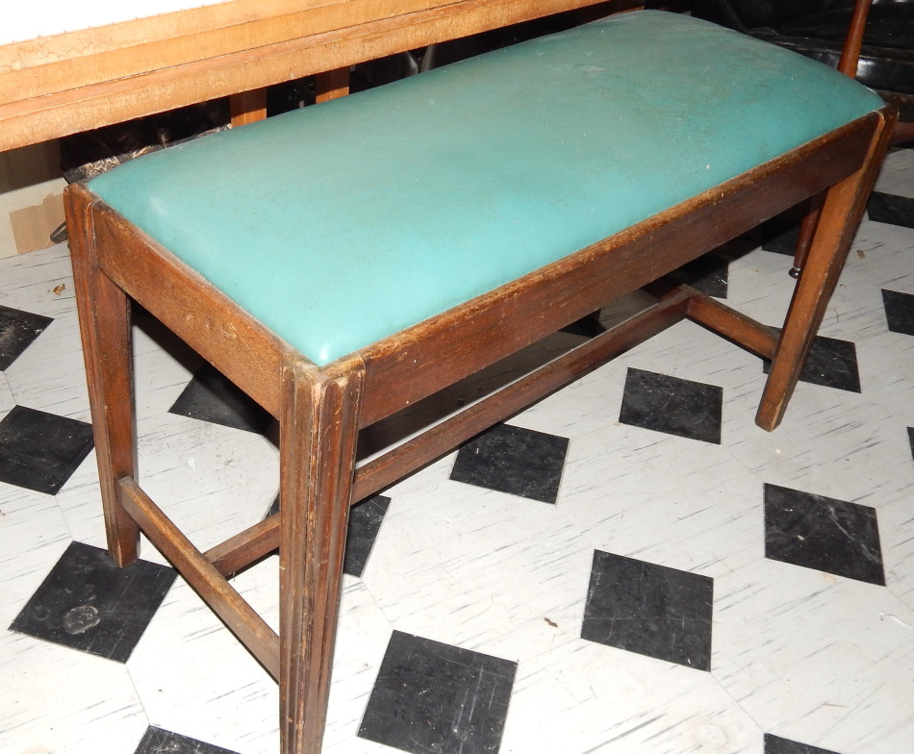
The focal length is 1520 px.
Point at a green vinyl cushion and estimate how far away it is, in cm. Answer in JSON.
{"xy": [470, 172], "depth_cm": 150.0}
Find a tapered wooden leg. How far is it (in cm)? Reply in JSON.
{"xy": [107, 381], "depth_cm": 162.7}
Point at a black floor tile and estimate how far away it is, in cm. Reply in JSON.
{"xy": [94, 602], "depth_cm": 178.2}
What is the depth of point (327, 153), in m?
1.517
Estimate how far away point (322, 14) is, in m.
1.533
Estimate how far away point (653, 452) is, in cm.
206.1
